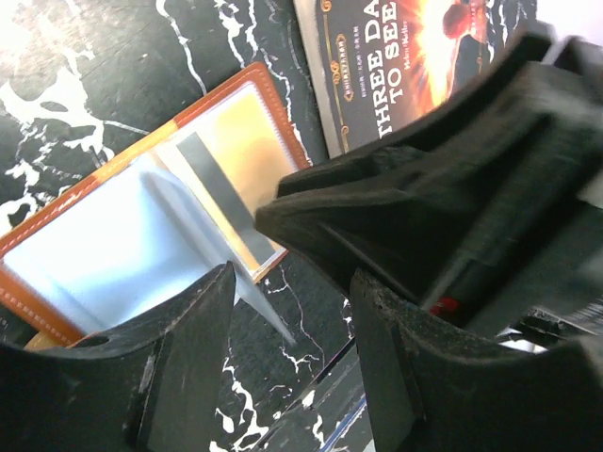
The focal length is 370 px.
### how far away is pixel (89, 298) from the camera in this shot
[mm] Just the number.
160

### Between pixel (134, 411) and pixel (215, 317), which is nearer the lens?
pixel (134, 411)

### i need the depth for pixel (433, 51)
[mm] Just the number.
285

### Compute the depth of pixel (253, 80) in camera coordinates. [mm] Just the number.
192

